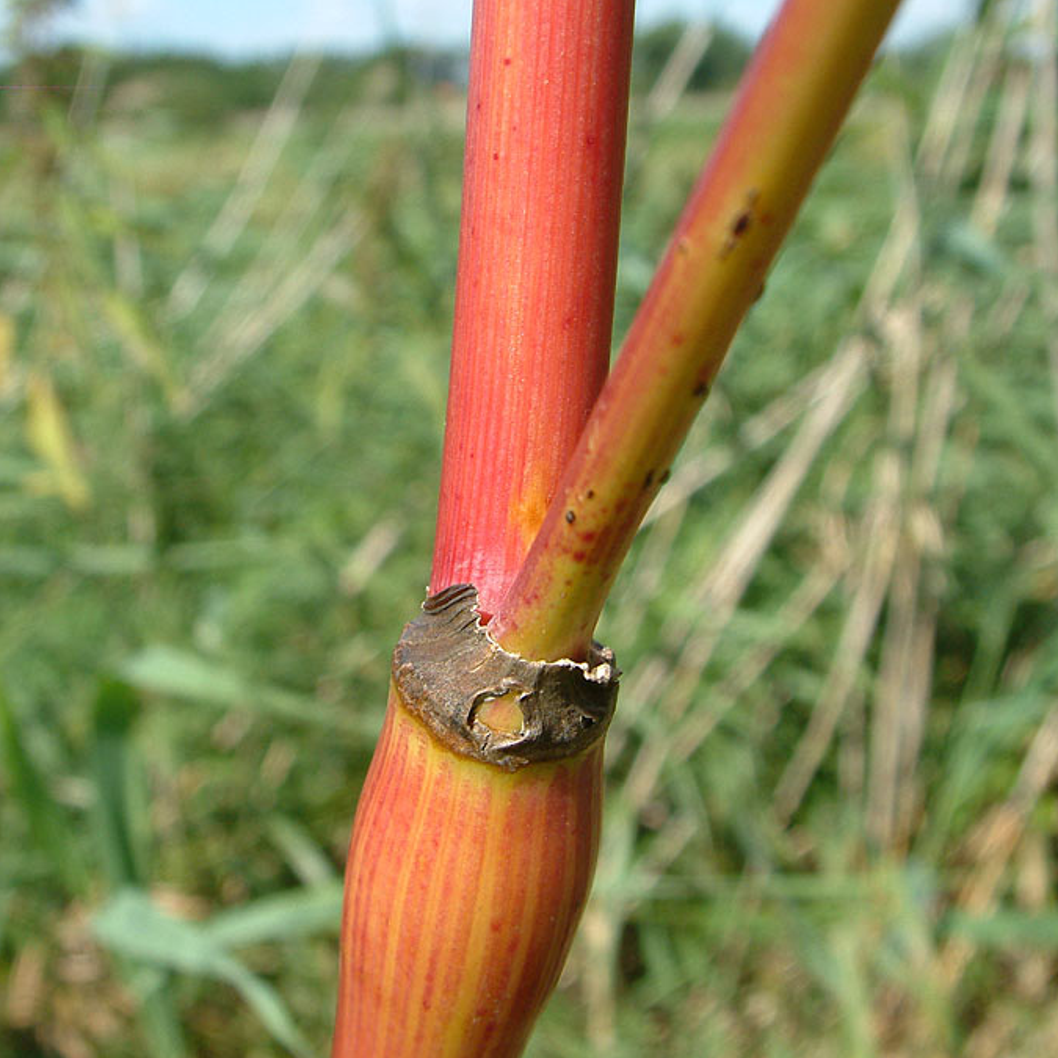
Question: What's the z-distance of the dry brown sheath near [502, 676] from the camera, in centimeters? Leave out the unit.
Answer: 16.6

